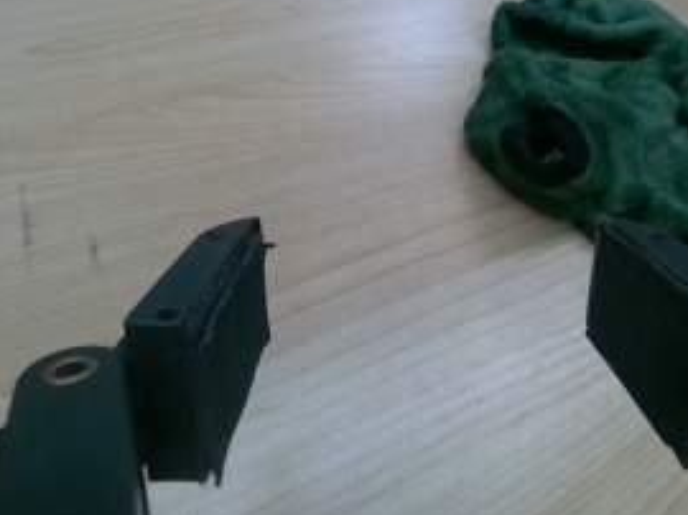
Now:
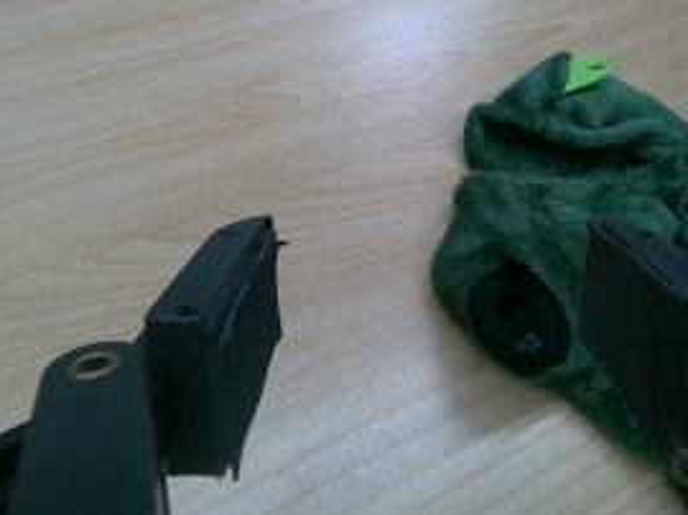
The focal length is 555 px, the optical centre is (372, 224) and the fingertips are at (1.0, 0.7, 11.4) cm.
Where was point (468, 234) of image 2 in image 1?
[497, 98]
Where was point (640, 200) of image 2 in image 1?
[647, 80]
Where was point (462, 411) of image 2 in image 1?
[489, 235]
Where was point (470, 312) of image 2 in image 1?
[501, 145]
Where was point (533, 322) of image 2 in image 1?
[557, 142]
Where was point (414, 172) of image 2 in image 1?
[447, 58]
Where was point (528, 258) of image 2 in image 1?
[552, 101]
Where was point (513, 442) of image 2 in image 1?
[532, 259]
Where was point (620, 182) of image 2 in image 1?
[630, 66]
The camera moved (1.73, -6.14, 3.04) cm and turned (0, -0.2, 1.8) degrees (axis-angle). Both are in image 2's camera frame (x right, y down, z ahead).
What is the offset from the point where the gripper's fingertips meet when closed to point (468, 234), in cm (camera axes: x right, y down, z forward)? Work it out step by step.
Same point in image 1: (497, 98)
Lens distortion: small
Corrected for the turn = (497, 98) rotated by (0, 0.2, -1.8) degrees = (495, 94)
Parallax in y = 94 - 234 = -140 px
Pixels from centre = 94 - 224 = -130 px
Depth = (focal length * move down - pixels from centre * move ahead) / parallax = (555 * (-6.14) - (-130) * 3.04) / (-140) = (-3407.7 - (-395.2)) / (-140) = -3012.5 / (-140) = 21.5 cm
Right of the camera = (x - centre x) * depth / focal length = (468 - 372) * 21.5 / 555 = 3.7 cm
Down from the camera = (y - centre y) * depth / focal length = (234 - 224) * 21.5 / 555 = 0.4 cm
Offset = (right, down, depth) - fingertips = (3.7, 0.4, 21.5) - (1.0, 0.7, 11.4) = (2.7, -0.3, 10.1) cm
Between the fingers? no
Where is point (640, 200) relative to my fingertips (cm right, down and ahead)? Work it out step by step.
Same point in image 1: (647, 80)
Lens distortion: small
Corrected for the turn = (647, 80) rotated by (0, 0.2, -1.8) degrees = (645, 71)
Parallax in y = 71 - 200 = -129 px
Pixels from centre = 71 - 224 = -153 px
Depth = (focal length * move down - pixels from centre * move ahead) / parallax = (555 * (-6.14) - (-153) * 3.04) / (-129) = (-3407.7 - (-465.12)) / (-129) = -2942.58 / (-129) = 22.8 cm
Right of the camera = (x - centre x) * depth / focal length = (640 - 372) * 22.8 / 555 = 11.0 cm
Down from the camera = (y - centre y) * depth / focal length = (200 - 224) * 22.8 / 555 = -1.0 cm
Offset = (right, down, depth) - fingertips = (11.0, -1.0, 22.8) - (1.0, 0.7, 11.4) = (10.0, -1.7, 11.4) cm
Between the fingers? no
